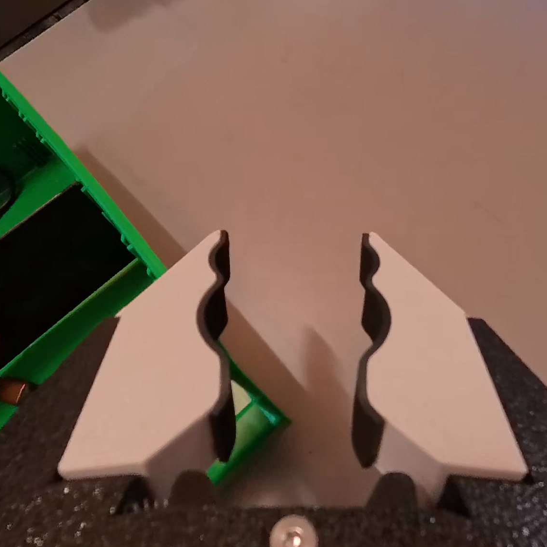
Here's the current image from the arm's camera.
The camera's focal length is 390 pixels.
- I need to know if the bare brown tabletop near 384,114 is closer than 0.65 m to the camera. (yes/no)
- Yes.
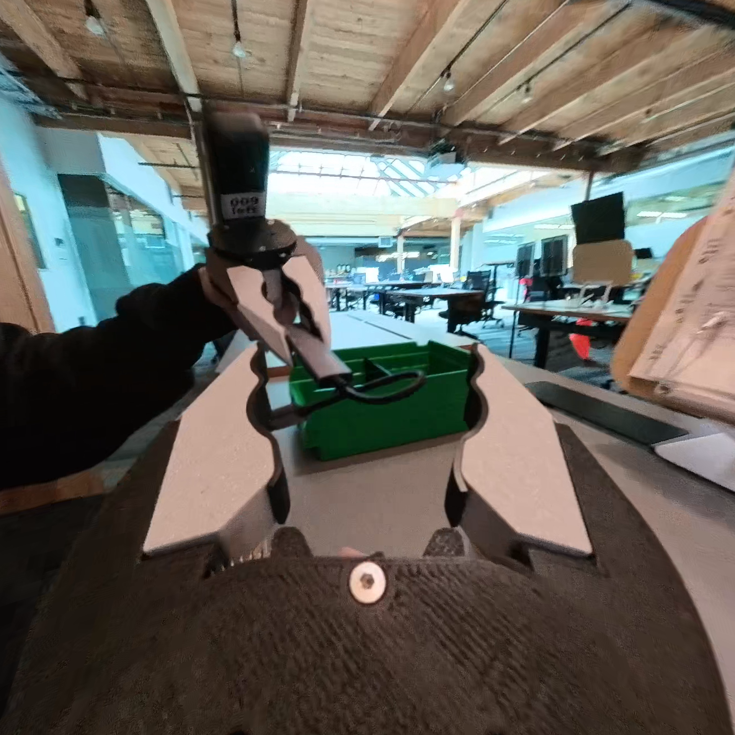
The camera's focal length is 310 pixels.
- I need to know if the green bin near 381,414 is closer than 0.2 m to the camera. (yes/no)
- No.
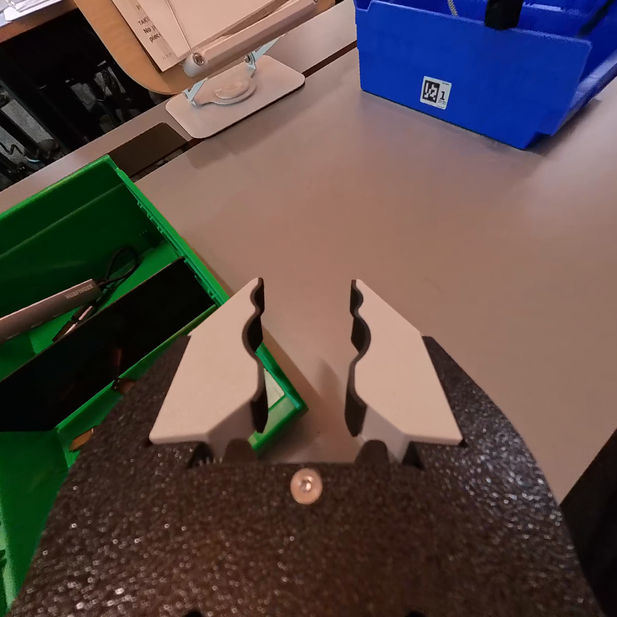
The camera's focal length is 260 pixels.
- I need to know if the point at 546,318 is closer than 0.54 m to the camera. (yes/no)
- Yes.
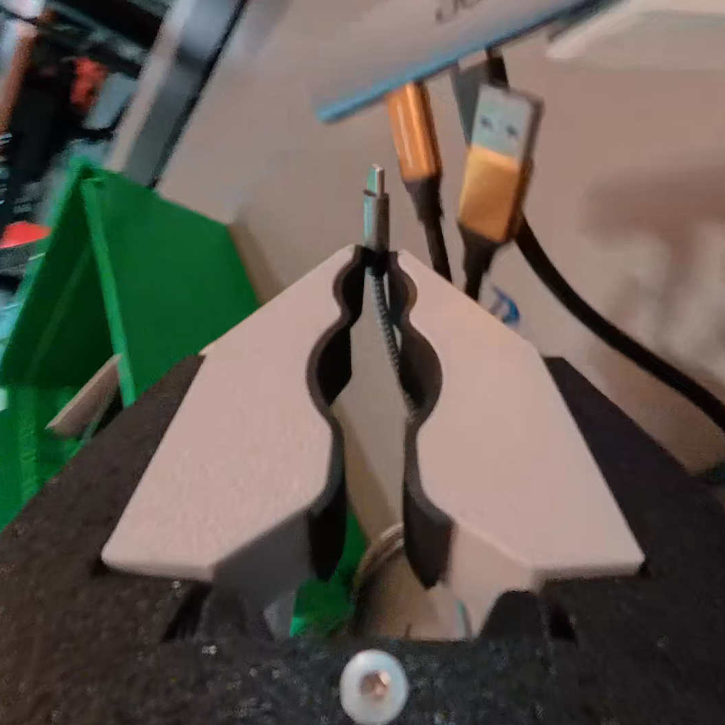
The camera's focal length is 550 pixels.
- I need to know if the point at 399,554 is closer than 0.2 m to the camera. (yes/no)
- No.
